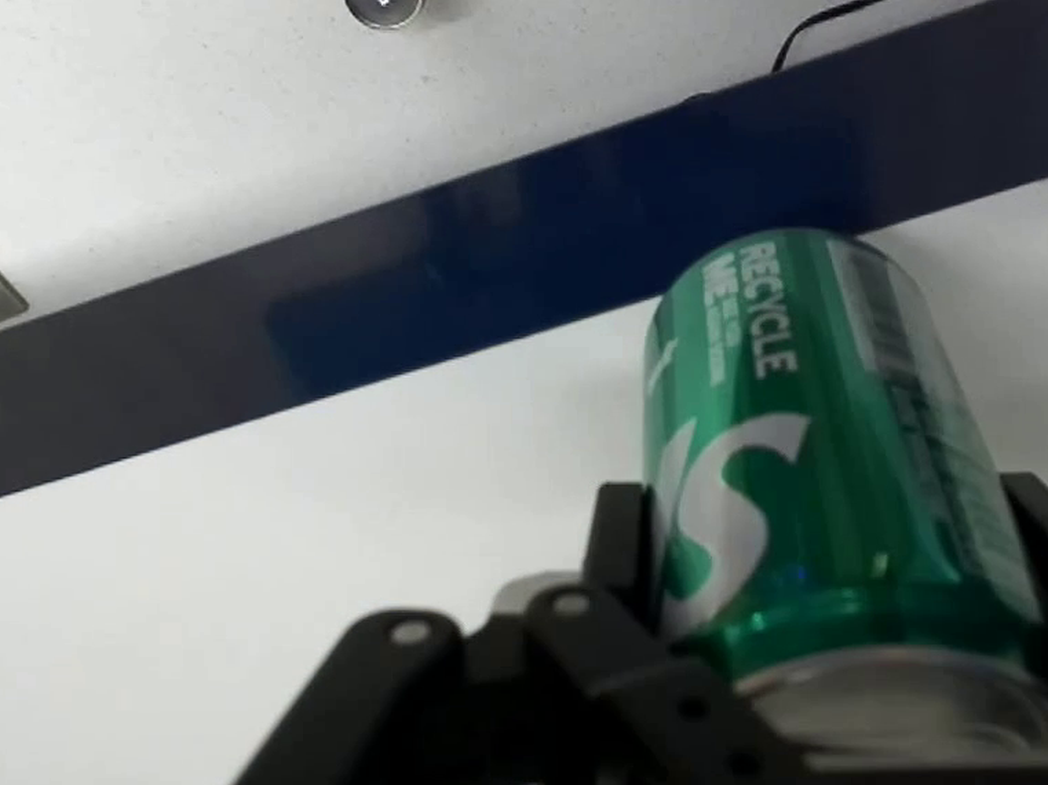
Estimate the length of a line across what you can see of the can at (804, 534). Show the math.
True size: about 5.1 cm
Edges: (657, 584), (995, 472)
Apparent size = sqrt((995 - 657)^2 + (584 - 472)^2) = 356 px
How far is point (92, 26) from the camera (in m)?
0.786
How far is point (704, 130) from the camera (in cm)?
23.9
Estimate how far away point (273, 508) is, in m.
0.232
